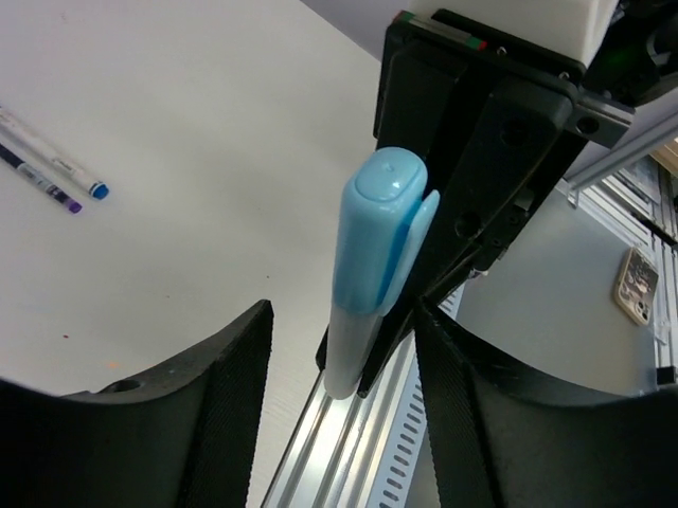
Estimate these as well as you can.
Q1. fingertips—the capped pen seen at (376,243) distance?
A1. I estimate 62 mm.

